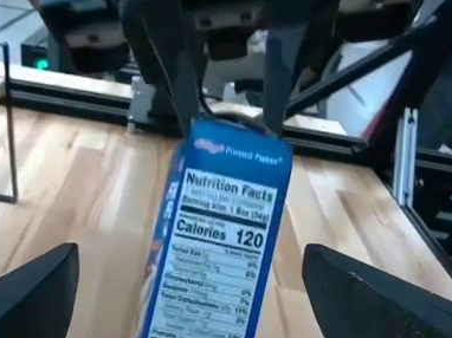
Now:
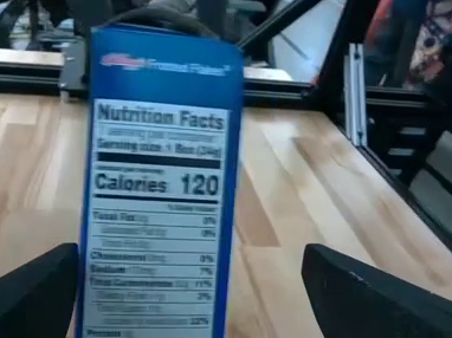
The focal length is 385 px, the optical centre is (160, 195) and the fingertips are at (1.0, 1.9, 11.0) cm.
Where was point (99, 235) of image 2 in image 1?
[173, 262]
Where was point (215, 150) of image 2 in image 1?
[264, 216]
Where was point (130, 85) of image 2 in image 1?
[211, 162]
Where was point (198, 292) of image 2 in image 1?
[236, 316]
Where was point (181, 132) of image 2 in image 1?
[241, 200]
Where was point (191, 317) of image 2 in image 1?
[228, 334]
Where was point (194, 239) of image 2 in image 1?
[239, 277]
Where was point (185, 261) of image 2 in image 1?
[230, 291]
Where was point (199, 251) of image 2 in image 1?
[241, 286]
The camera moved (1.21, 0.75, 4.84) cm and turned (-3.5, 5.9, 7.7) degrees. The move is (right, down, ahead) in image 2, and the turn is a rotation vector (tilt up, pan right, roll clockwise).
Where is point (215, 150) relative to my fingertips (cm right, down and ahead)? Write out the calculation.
In image 1: (264, 216)
Lens distortion: small
Corrected for the turn = (264, 216) rotated by (3.5, -5.9, -7.7) degrees = (223, 181)
Disparity in y = 181 - 150 = 31 px
Pixels from centre = 181 - 195 = -14 px
Depth = (focal length * move down - pixels from centre * move ahead) / disparity = (385 * 0.75 - (-14) * 4.84) / 31 = (288.75 - (-67.76)) / 31 = 356.51 / 31 = 11.5 cm
Right of the camera = (x - centre x) * depth / focal length = (215 - 160) * 11.5 / 385 = 1.6 cm
Down from the camera = (y - centre y) * depth / focal length = (150 - 195) * 11.5 / 385 = -1.3 cm
From the fingertips = (right, down, depth) - fingertips = (1.6, -1.3, 11.5) - (1.0, 1.9, 11.0) = (0.6, -3.2, 0.5) cm
Would closing now pinch that exact spot? no
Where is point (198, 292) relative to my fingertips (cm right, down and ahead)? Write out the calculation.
In image 1: (236, 316)
Lens distortion: small
Corrected for the turn = (236, 316) rotated by (3.5, -5.9, -7.7) degrees = (208, 281)
Disparity in y = 281 - 292 = -11 px
Pixels from centre = 281 - 195 = 86 px
Depth = (focal length * move down - pixels from centre * move ahead) / disparity = (385 * 0.75 - 86 * 4.84) / (-11) = (288.75 - 416.24) / (-11) = -127.49 / (-11) = 11.6 cm
Right of the camera = (x - centre x) * depth / focal length = (198 - 160) * 11.6 / 385 = 1.1 cm
Down from the camera = (y - centre y) * depth / focal length = (292 - 195) * 11.6 / 385 = 2.9 cm
From the fingertips = (right, down, depth) - fingertips = (1.1, 2.9, 11.6) - (1.0, 1.9, 11.0) = (0.1, 1.0, 0.6) cm
Would closing now pinch that exact spot? maybe
